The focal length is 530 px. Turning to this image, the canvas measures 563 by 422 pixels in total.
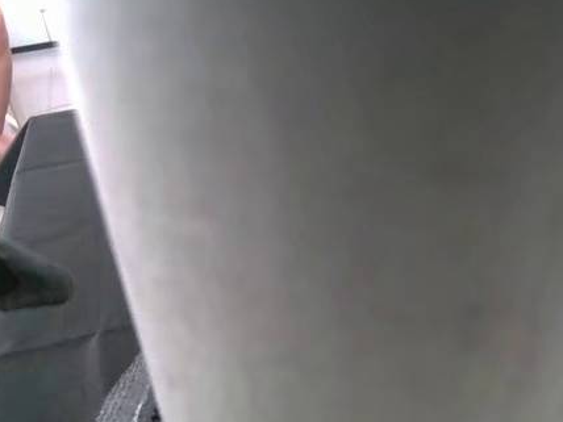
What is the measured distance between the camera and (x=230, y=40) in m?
0.042

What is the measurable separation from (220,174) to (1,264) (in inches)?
7.54

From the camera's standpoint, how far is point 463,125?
0.042 m

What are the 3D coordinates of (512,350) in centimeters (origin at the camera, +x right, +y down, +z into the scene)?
(2.2, 1.3, 4.9)

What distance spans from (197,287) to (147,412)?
24mm

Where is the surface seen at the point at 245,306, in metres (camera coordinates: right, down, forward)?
(-0.003, 0.009, 0.051)

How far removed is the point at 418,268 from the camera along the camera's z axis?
0.151 ft

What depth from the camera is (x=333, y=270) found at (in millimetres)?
47

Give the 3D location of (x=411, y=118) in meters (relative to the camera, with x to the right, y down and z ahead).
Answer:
(0.010, -0.007, 0.042)

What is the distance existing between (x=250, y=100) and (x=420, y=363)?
2.9 centimetres

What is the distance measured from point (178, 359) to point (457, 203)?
0.110ft

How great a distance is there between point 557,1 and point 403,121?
0.014 metres

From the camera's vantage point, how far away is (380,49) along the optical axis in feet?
0.133

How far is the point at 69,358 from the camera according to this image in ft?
1.273

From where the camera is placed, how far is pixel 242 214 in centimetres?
4.7

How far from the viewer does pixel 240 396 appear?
0.182ft

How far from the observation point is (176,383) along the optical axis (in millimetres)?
59
